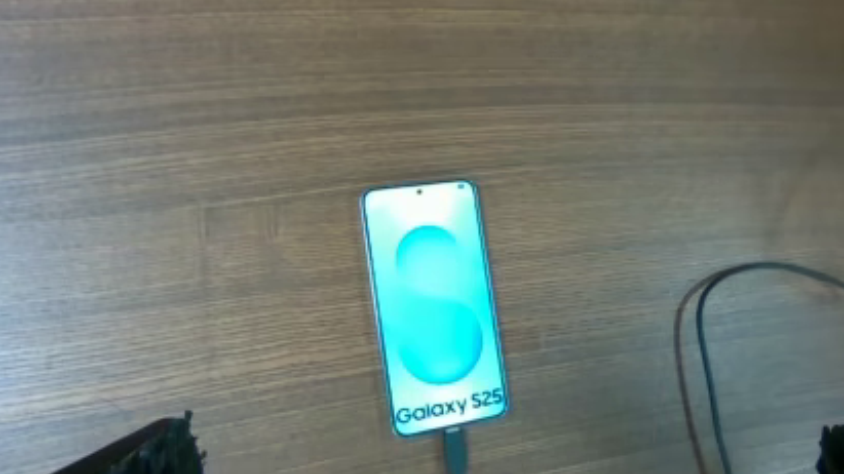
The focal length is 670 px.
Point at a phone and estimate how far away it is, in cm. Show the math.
Location: (432, 294)
Endpoints: (415, 184), (452, 426)
Span in pixels = sqrt((452 - 415)**2 + (426 - 184)**2) = 245 px
True span ~ 14.5 cm
Distance from the camera = focal length * true span / span in pixels = 670 * 14.5 / 245 = 39.7 cm
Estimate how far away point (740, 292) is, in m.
0.479
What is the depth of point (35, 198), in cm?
34.3
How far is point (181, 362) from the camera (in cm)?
35.6
